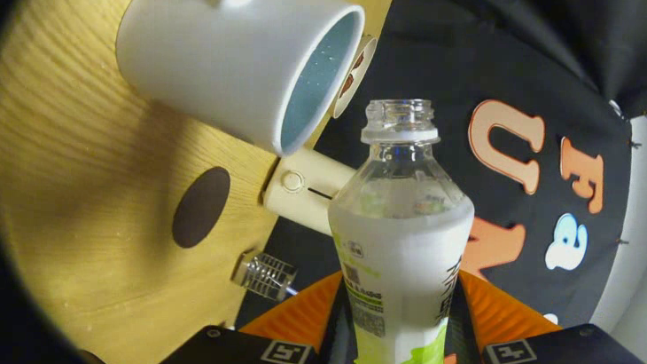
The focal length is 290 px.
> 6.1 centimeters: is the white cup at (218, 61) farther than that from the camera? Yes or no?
Yes.
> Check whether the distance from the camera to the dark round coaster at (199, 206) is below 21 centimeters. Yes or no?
No.
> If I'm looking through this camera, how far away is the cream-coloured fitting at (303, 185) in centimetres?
41.5 centimeters.
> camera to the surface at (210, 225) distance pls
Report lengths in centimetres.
31.1 centimeters.
